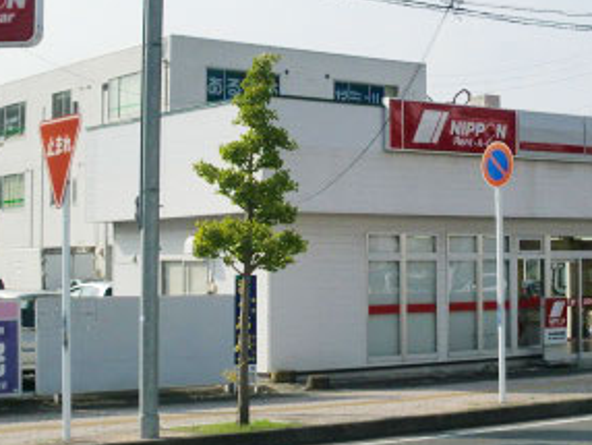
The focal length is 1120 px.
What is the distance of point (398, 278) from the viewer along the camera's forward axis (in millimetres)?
20726

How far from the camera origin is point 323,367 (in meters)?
19.7

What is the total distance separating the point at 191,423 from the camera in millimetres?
14089

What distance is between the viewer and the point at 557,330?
20.9 m

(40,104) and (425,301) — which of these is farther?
(40,104)

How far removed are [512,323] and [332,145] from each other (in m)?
5.34

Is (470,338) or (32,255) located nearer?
(470,338)

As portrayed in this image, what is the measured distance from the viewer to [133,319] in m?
17.1

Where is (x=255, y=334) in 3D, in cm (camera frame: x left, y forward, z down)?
(65, 1916, 186)

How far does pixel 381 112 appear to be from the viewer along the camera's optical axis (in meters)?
20.3

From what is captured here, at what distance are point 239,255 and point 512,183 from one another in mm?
9535

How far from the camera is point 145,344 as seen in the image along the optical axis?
498 inches

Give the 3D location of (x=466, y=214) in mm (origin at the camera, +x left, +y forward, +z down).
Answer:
(-3208, 20966, -146)

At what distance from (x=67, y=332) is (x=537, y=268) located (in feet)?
40.7

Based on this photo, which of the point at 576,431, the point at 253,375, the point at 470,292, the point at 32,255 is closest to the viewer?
the point at 576,431

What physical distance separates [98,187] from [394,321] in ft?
25.5

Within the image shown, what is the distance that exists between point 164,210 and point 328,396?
6328mm

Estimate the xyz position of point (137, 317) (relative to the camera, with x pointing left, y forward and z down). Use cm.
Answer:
(230, 1706, 138)

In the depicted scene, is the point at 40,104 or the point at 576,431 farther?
the point at 40,104

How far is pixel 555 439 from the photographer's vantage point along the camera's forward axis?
12603mm

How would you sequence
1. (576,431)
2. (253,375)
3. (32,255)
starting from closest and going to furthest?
(576,431), (253,375), (32,255)

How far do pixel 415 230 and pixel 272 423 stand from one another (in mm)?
8027

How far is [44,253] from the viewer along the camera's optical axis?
44.6m
